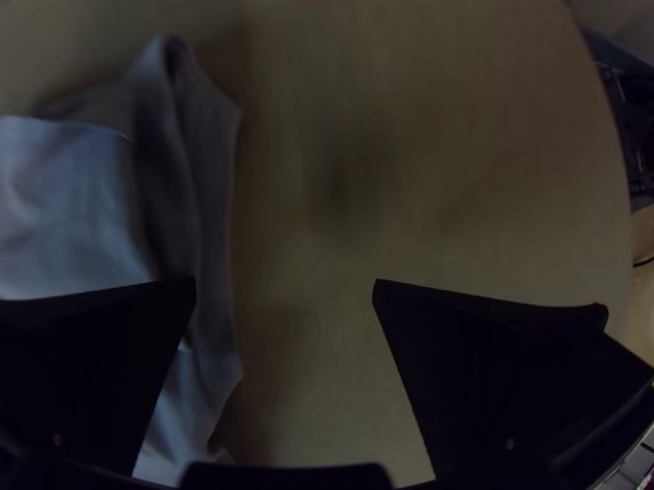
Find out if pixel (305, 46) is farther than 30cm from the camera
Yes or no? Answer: no
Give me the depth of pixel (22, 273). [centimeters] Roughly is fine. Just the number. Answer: 9
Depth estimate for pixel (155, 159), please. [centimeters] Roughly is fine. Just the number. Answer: 11
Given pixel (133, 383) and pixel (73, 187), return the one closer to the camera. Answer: pixel (133, 383)
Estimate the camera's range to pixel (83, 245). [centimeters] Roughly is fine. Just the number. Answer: 10
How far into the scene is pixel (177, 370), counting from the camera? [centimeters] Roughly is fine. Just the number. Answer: 11
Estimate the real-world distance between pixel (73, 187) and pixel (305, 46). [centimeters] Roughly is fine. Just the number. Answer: 13
